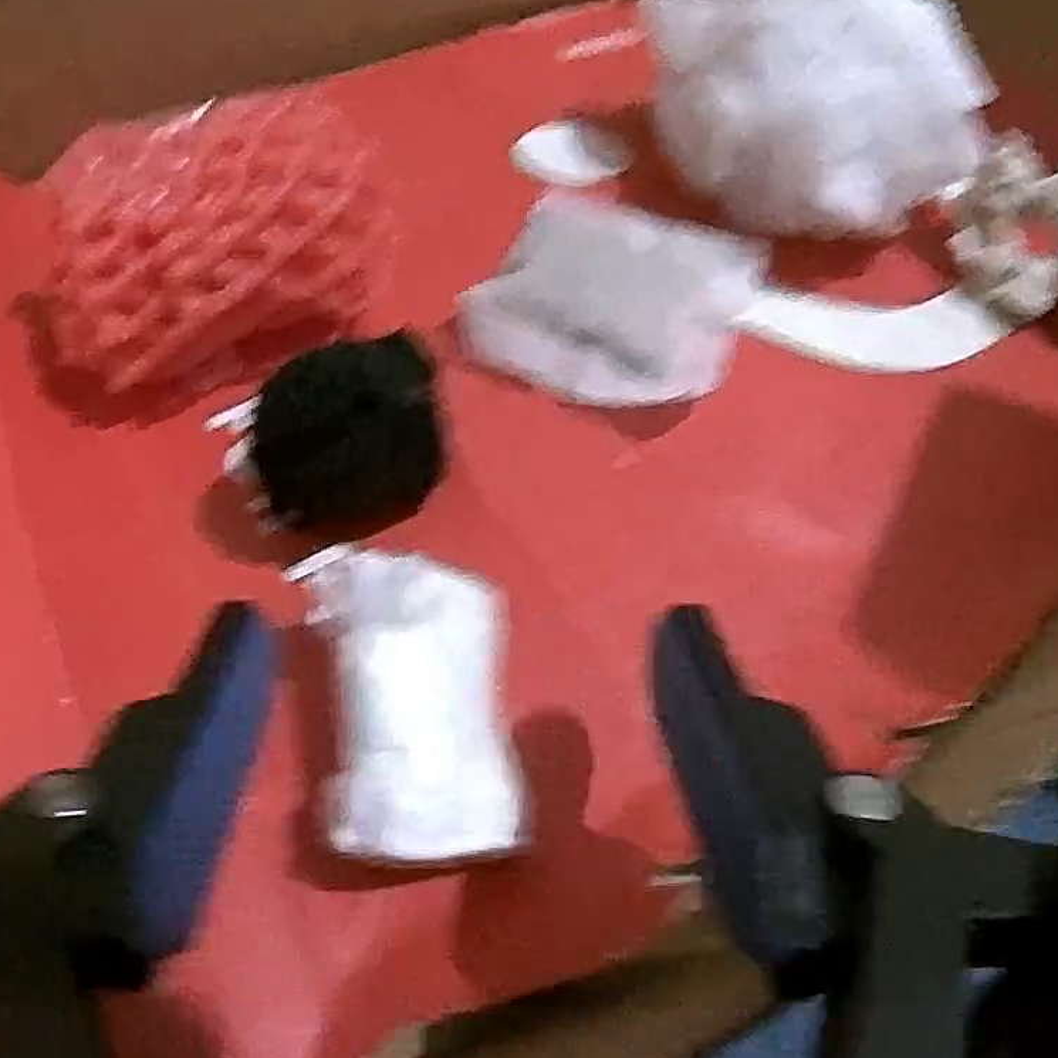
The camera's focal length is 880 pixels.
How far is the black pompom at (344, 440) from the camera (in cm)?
15.4
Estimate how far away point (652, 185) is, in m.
0.23
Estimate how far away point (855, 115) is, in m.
0.18
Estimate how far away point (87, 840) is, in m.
0.07
